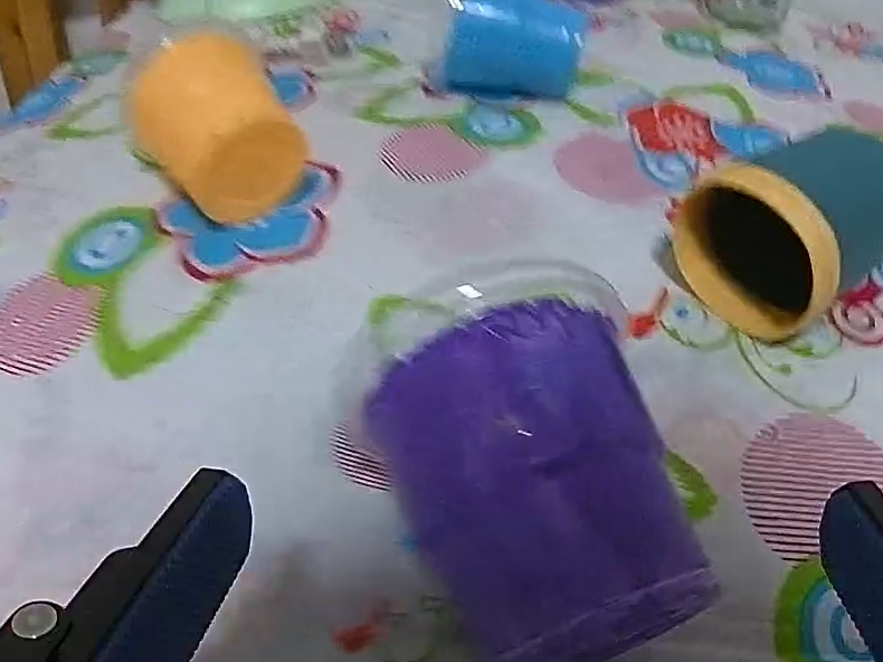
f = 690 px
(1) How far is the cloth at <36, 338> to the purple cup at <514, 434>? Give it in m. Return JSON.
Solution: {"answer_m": 0.205}
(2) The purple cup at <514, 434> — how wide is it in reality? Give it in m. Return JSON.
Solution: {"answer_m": 0.055}
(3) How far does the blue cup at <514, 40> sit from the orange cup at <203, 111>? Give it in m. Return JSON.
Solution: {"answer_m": 0.173}
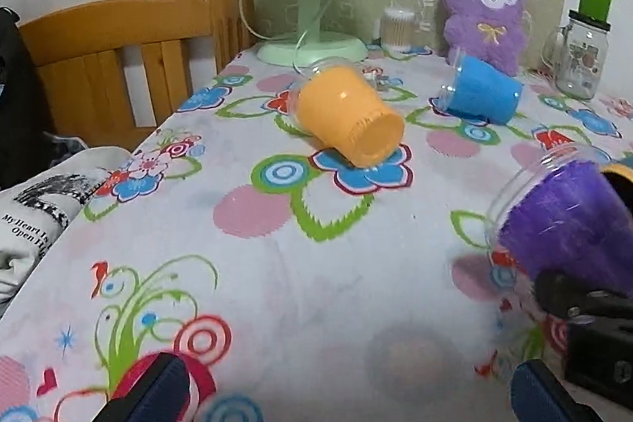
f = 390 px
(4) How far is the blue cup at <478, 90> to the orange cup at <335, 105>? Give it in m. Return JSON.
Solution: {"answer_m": 0.174}
